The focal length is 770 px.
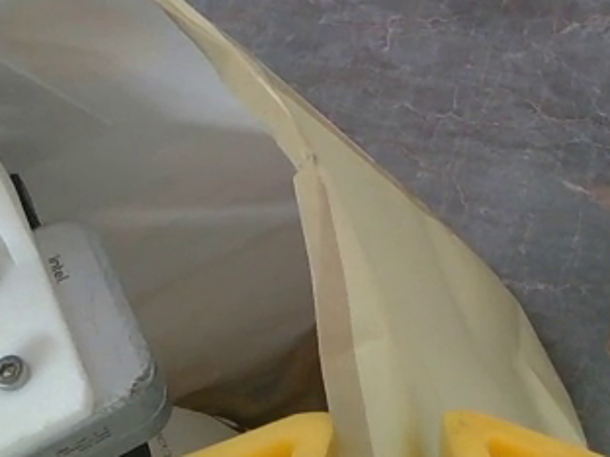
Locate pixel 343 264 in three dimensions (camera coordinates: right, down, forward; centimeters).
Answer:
(0.5, 0.5, 10.4)

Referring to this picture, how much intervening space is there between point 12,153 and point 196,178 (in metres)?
0.051

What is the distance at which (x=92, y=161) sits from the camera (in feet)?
0.675

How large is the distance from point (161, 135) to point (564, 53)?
0.783ft

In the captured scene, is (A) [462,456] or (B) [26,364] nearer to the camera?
(A) [462,456]

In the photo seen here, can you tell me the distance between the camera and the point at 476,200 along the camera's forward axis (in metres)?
0.363

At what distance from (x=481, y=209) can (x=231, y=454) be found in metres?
0.295

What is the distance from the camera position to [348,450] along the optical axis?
0.306 feet

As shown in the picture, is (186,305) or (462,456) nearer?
(462,456)

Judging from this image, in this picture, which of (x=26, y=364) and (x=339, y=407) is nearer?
(x=339, y=407)

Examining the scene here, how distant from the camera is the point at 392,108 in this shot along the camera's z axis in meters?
0.399

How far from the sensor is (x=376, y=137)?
1.306ft

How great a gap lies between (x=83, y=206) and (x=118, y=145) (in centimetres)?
2.6

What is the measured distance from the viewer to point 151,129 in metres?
0.199

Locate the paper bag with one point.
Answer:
(409,299)

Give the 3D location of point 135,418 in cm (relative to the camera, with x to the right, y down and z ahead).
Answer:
(-3.1, 3.5, 15.1)

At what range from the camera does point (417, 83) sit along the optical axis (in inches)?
15.61

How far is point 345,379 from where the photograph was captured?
0.315 feet
